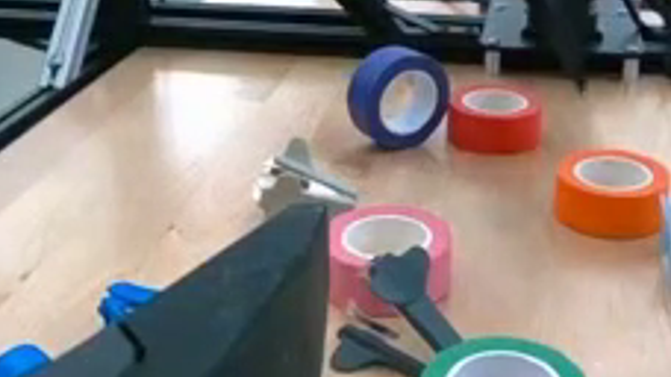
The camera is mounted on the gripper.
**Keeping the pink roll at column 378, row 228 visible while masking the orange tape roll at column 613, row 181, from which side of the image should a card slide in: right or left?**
right

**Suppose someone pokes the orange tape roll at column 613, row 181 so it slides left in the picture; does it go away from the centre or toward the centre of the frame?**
toward the centre

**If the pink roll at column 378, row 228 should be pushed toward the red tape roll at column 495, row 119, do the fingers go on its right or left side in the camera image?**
left

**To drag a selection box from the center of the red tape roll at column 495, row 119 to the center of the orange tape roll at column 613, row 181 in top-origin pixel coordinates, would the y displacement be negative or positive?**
positive

